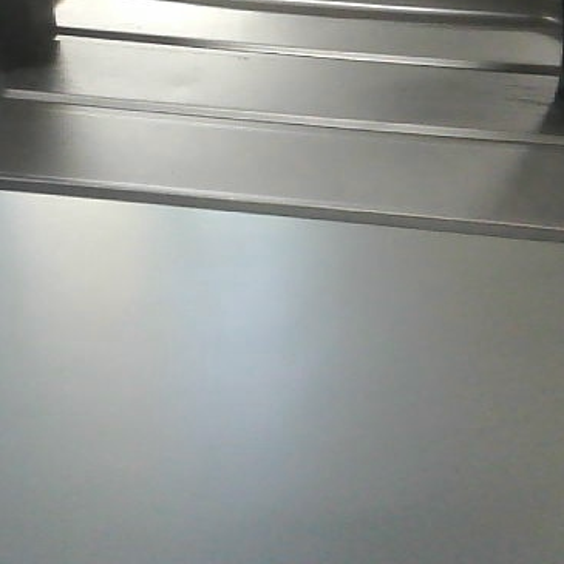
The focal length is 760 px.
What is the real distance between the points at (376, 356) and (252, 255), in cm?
51.4
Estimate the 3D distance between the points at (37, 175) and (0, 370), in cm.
146.1
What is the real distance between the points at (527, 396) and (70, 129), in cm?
136.8
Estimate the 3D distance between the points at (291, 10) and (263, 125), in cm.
8.6
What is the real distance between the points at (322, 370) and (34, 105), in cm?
133.7
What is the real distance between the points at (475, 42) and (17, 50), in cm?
18.5
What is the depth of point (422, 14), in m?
0.34
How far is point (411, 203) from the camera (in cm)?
24.7
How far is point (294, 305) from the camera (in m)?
1.76
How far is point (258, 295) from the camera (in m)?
1.81
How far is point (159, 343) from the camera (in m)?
1.63
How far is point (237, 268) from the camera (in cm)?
193.9
